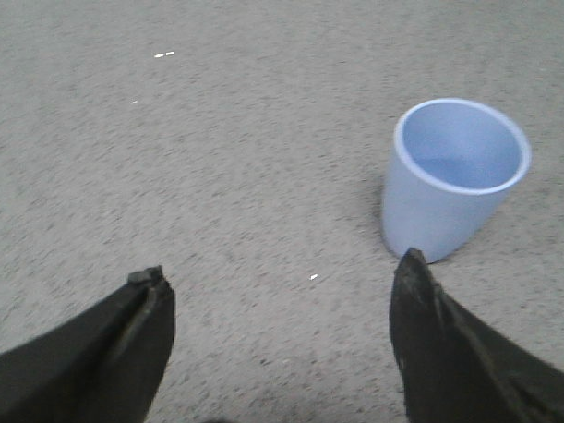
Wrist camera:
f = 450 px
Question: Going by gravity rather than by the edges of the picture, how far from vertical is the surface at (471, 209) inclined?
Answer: about 6°

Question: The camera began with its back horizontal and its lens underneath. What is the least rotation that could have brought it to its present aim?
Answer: about 36°

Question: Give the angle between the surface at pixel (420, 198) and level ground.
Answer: about 85°

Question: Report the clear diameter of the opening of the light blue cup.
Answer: about 2.9 in

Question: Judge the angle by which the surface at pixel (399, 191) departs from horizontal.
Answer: about 85°

